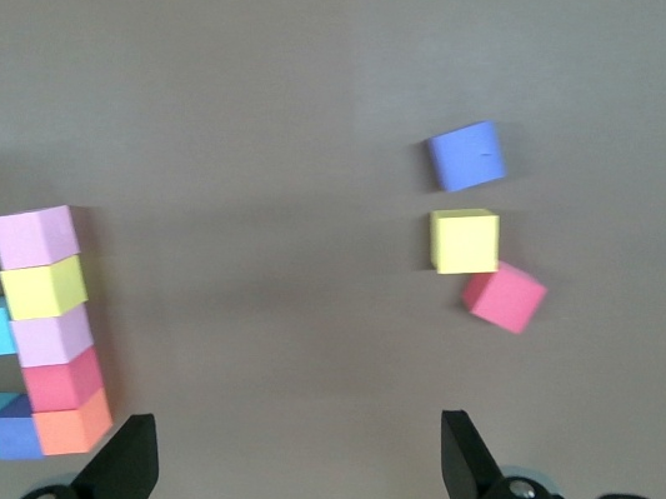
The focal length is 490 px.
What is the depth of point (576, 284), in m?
0.576
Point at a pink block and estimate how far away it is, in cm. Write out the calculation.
Location: (505, 298)
Edges: (470, 278), (535, 311)
Apparent size = √((535 − 470)² + (311 − 278)²) = 73 px
True size ≈ 7.9 cm
Distance from the camera = focal length × true size ÷ apparent size = 490 × 7.9 ÷ 73 = 53.0 cm
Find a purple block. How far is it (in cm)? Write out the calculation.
Location: (46, 342)
Edges: (48, 317), (59, 363)
Apparent size = √((59 − 48)² + (363 − 317)²) = 47 px
True size ≈ 5.9 cm
Distance from the camera = focal length × true size ÷ apparent size = 490 × 5.9 ÷ 47 = 61.5 cm
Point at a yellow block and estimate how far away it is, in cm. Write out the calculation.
Location: (44, 292)
Edges: (39, 266), (50, 317)
Apparent size = √((50 − 39)² + (317 − 266)²) = 52 px
True size ≈ 6.1 cm
Distance from the camera = focal length × true size ÷ apparent size = 490 × 6.1 ÷ 52 = 57.5 cm
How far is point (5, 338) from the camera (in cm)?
58.0
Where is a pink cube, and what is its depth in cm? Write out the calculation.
Location: (60, 387)
Edges: (59, 364), (72, 407)
Apparent size = √((72 − 59)² + (407 − 364)²) = 45 px
True size ≈ 5.7 cm
Distance from the camera = focal length × true size ÷ apparent size = 490 × 5.7 ÷ 45 = 62.1 cm
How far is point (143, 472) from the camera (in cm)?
14.4
